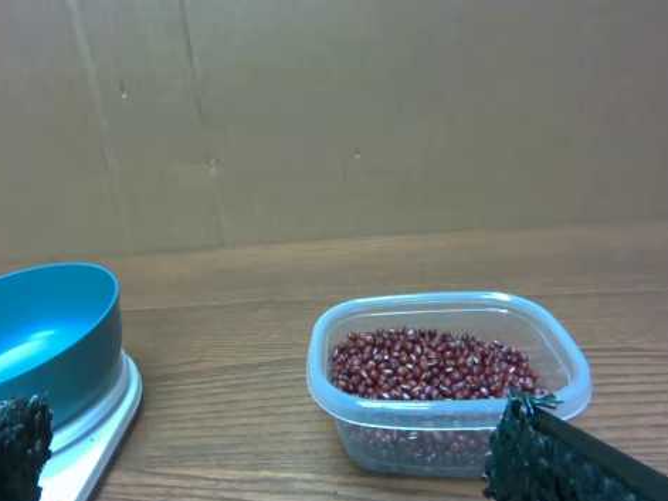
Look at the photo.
what's the side-to-side gap from the fingers to the bright blue bowl at (17,339)
Give it in cm. Digits only. Count right as positive. -22.7
Would the gripper still be short of the bright blue bowl at (17,339) after advancing 51 centimeters in the direction it points? no
